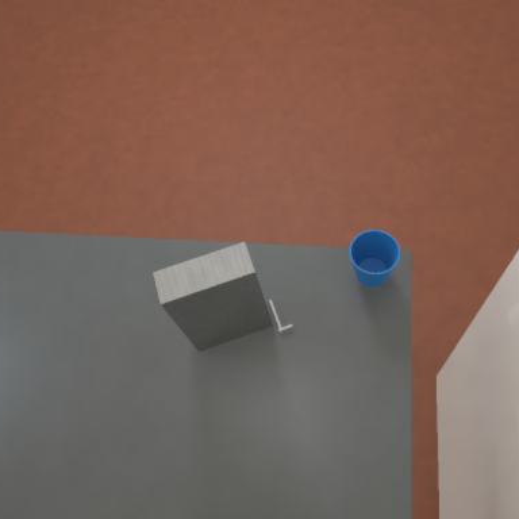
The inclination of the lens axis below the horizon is 62°.
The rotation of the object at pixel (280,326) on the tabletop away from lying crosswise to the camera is 72°.
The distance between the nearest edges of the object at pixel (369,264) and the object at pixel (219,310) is 161mm.
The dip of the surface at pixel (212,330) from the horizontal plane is 90°.
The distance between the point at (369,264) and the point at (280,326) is 203mm.
